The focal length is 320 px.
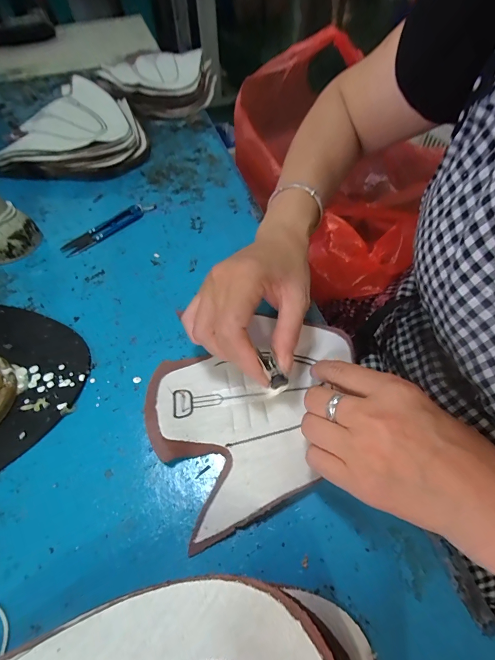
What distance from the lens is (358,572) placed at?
196mm

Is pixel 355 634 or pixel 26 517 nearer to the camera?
pixel 355 634

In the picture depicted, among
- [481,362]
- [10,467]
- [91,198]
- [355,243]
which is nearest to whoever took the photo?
[481,362]

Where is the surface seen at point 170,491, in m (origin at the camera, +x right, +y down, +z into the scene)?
(-0.054, 0.112, 0.226)

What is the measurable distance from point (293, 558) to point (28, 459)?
199 mm

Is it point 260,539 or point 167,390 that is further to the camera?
point 167,390

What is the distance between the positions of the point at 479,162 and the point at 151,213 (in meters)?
0.344

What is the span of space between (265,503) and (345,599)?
0.067m

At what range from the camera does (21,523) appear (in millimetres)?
215

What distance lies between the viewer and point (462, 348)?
0.712ft

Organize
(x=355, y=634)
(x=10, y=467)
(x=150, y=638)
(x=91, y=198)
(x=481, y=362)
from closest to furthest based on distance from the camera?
(x=150, y=638), (x=355, y=634), (x=481, y=362), (x=10, y=467), (x=91, y=198)

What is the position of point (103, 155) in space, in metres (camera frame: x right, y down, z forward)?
(-0.204, -0.247, 0.460)

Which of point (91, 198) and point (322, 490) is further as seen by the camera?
point (91, 198)

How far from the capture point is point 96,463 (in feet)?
0.777

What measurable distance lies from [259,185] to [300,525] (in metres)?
0.476

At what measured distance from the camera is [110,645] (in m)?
0.150

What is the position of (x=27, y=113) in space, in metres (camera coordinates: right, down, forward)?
(-0.435, -0.428, 0.641)

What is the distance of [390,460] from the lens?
0.165m

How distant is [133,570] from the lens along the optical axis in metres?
0.199

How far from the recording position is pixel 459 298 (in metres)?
0.206

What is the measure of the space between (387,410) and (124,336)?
0.232 metres

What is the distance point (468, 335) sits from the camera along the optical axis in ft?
0.686

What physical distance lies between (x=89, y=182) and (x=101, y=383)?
0.331 metres
